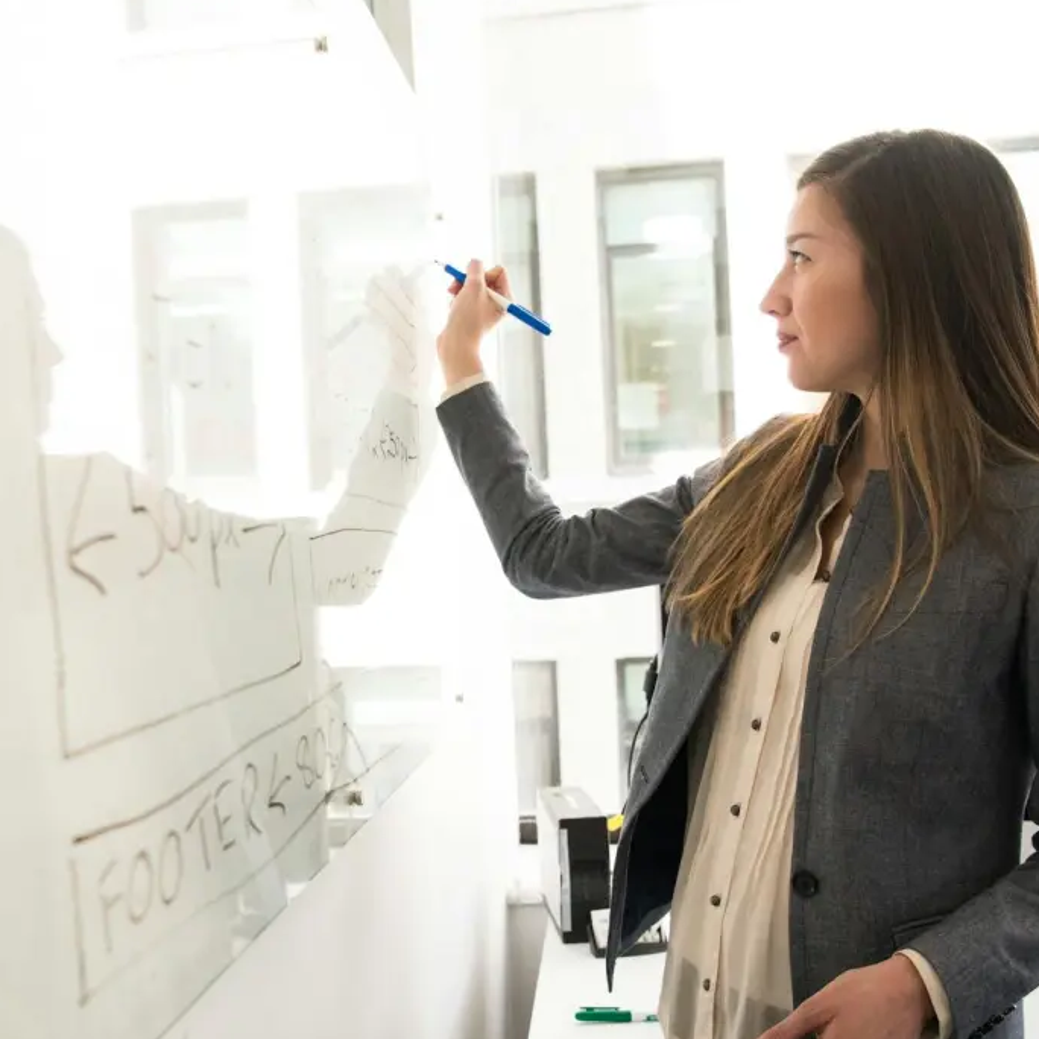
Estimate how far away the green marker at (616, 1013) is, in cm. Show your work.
Edges: (574, 1014), (658, 1016)
True size parallel to the image plane: about 11.6 cm
Apparent size = sqrt((658 - 574)^2 + (1016 - 1014)^2) = 84 px
Focal length: about 1060 px
Distance = focal length * true size / apparent size = 1060 * 11.6 / 84 = 146.4 cm
